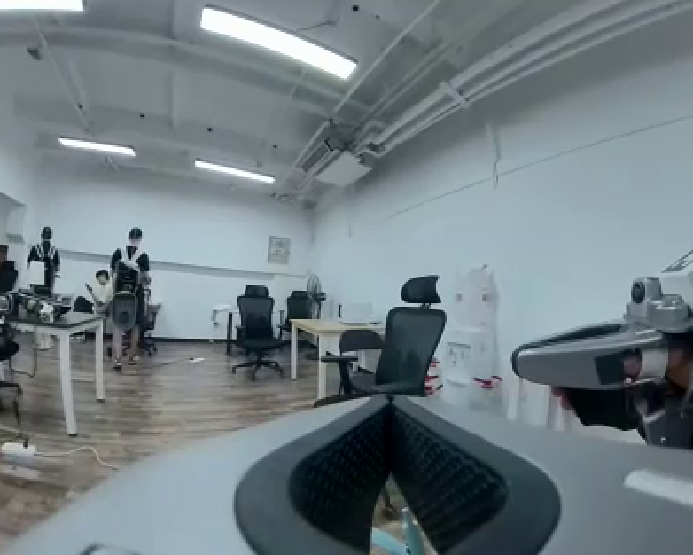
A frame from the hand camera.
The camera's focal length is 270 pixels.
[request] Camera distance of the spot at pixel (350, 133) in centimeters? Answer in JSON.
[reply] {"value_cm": 331}
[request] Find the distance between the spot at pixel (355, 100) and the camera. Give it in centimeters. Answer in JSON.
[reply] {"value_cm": 295}
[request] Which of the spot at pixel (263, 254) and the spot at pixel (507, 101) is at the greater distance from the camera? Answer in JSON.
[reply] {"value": "spot at pixel (263, 254)"}
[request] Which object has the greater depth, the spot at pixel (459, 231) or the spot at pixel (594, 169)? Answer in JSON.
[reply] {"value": "spot at pixel (459, 231)"}
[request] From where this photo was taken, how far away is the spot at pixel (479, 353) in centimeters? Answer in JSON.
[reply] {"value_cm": 183}
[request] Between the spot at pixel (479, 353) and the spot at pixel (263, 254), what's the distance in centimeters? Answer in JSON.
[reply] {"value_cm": 472}
